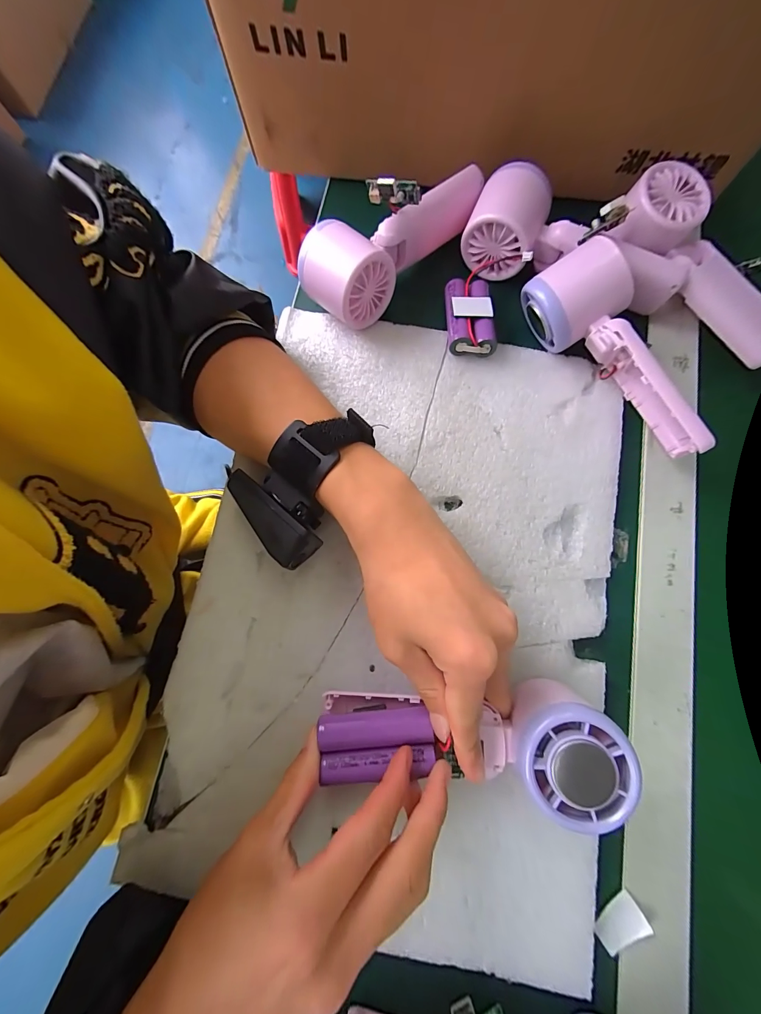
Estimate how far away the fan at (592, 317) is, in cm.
24.9
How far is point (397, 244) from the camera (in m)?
0.249
